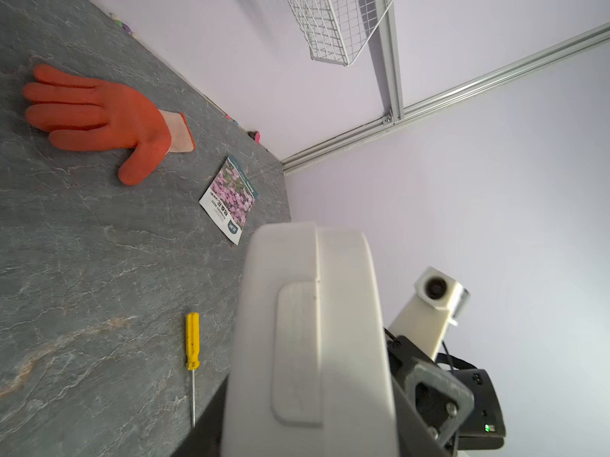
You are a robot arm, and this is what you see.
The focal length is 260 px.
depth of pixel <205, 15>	42.9 cm.
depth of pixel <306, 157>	87.0 cm.
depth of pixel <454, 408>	17.1 cm.
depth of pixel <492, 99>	71.4 cm.
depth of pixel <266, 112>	66.9 cm.
